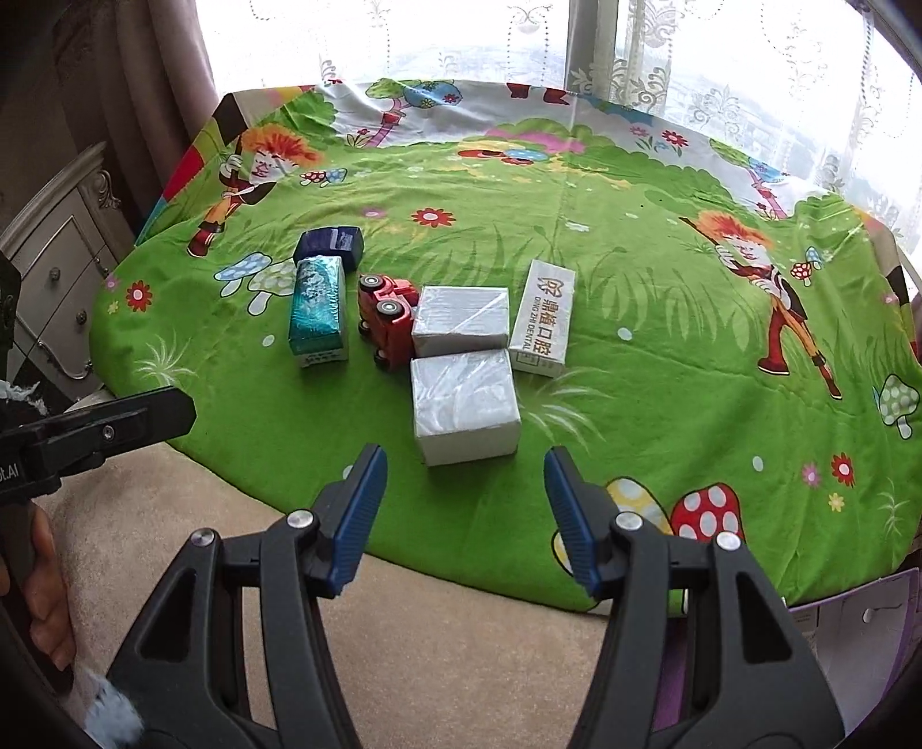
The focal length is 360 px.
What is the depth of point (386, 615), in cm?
11.1
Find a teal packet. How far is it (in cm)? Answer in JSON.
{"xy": [317, 311], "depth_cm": 18.7}
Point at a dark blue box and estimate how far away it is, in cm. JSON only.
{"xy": [330, 245], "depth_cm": 23.2}
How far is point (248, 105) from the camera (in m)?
0.317
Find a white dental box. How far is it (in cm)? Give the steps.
Position in the image: (542, 317)
Edge pixels: (518, 312), (569, 326)
Size in the image = √((569 − 518)² + (326 − 312)²) = 53 px
Actual size ≈ 3.0 cm
Depth = focal length × actual size ÷ size in the image = 360 × 3.0 ÷ 53 = 20.4 cm
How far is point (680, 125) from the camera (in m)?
0.418
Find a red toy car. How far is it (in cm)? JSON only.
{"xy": [388, 320], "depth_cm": 17.4}
